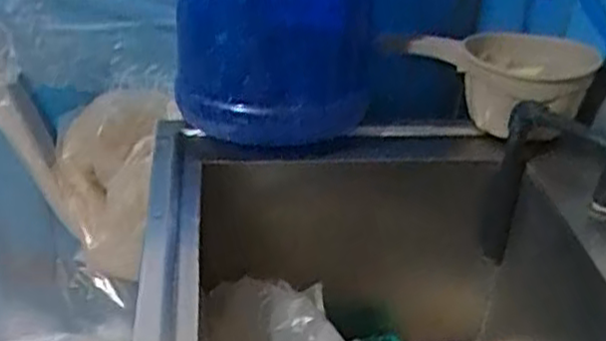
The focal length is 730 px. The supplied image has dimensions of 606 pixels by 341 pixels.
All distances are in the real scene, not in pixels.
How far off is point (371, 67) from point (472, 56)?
0.152 metres

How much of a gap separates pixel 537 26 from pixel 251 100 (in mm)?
526

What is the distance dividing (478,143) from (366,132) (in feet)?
0.552

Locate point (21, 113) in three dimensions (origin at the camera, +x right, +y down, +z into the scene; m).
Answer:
(-0.457, -0.093, 1.182)

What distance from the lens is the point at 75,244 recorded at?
1242mm

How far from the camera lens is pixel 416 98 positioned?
3.597 ft

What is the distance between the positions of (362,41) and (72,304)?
77.8 cm

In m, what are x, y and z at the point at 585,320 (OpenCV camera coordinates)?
(0.378, 0.201, 0.975)

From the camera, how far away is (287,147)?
40.41 inches

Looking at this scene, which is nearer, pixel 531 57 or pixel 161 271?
pixel 161 271

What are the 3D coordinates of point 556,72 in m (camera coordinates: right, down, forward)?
(0.355, -0.137, 1.020)

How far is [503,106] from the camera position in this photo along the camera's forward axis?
3.405 feet

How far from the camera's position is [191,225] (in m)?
0.832

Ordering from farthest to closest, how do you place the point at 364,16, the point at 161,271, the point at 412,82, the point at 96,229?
1. the point at 96,229
2. the point at 412,82
3. the point at 364,16
4. the point at 161,271

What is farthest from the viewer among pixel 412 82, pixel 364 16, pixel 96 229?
pixel 96 229

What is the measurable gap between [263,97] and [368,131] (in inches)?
6.34

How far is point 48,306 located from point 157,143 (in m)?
0.593

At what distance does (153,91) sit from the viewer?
1329 mm

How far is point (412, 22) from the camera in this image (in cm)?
105.8

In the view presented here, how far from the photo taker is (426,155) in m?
1.032

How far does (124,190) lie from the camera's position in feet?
3.584

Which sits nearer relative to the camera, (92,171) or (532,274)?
(532,274)
